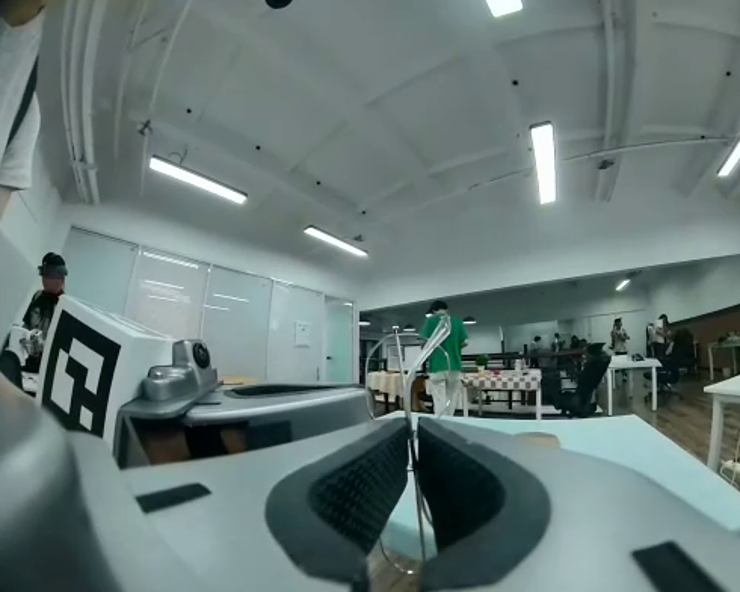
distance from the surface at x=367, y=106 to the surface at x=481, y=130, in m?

1.363 m

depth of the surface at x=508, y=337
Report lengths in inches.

195.3 in

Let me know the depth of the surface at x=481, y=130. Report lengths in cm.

222.9 cm

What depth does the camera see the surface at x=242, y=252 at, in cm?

361.9 cm

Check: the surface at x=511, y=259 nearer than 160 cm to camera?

nope

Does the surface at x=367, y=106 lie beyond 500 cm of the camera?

nope

